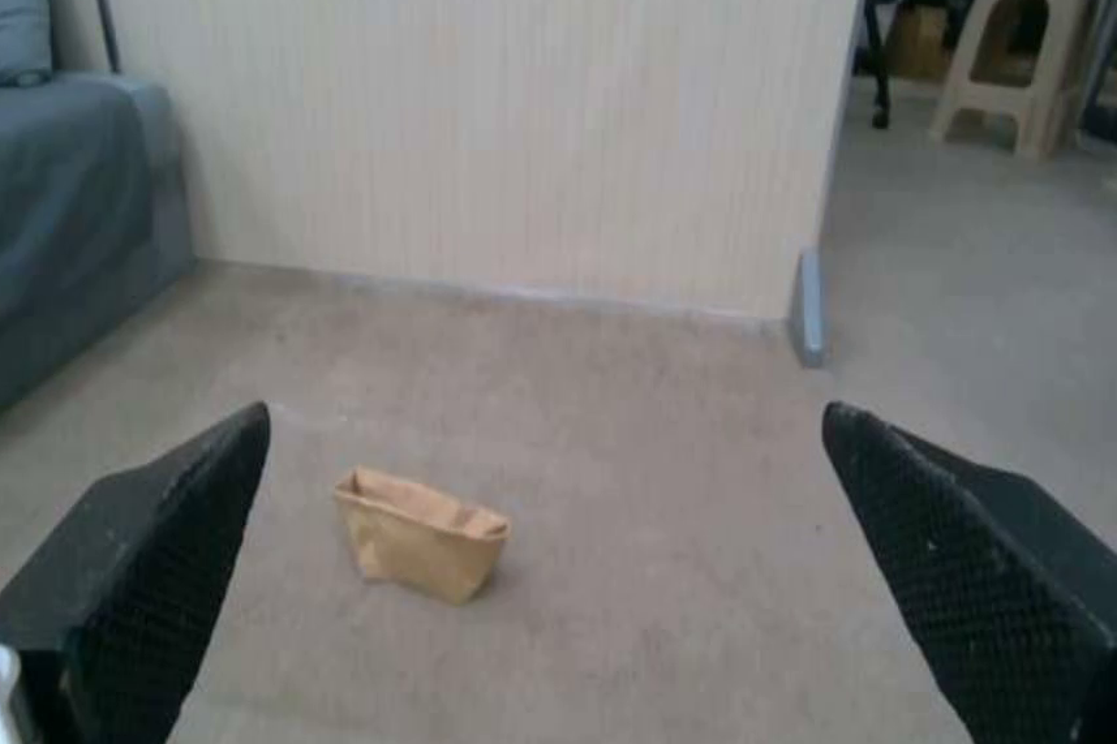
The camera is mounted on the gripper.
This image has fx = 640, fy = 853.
Find the depth of the tan paper bag.
About 65.8 cm.
Estimate the physical length of the tan paper bag from the picture.
About 17.6 cm.
